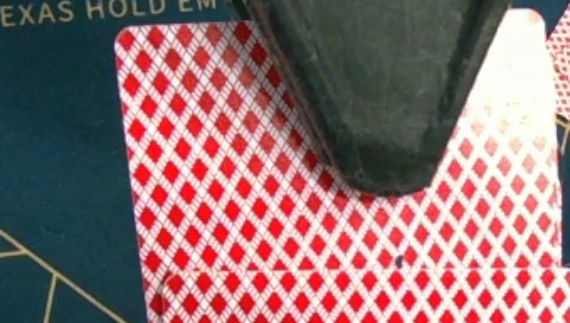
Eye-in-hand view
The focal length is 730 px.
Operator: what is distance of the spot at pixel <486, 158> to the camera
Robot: 10.6 cm from the camera.
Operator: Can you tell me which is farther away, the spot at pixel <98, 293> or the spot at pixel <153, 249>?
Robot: The spot at pixel <98, 293>.
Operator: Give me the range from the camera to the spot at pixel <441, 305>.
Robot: I'd estimate 10.4 cm.
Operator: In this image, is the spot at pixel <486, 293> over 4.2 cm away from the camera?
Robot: Yes
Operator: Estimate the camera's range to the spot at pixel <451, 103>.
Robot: It's roughly 9.6 cm from the lens.
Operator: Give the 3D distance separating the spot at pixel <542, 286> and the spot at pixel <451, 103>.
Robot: Best guess: 3.3 cm.
